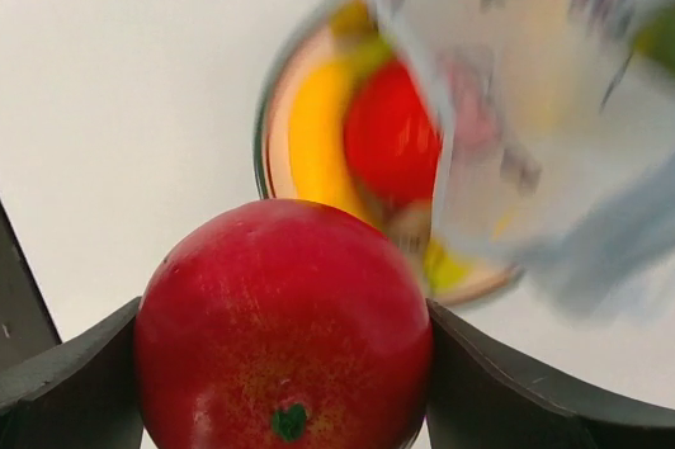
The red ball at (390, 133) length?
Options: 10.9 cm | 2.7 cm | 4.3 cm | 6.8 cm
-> 6.8 cm
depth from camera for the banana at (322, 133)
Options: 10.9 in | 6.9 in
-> 10.9 in
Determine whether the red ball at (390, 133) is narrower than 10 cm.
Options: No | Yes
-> Yes
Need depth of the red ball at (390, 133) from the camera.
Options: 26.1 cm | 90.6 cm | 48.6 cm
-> 26.1 cm
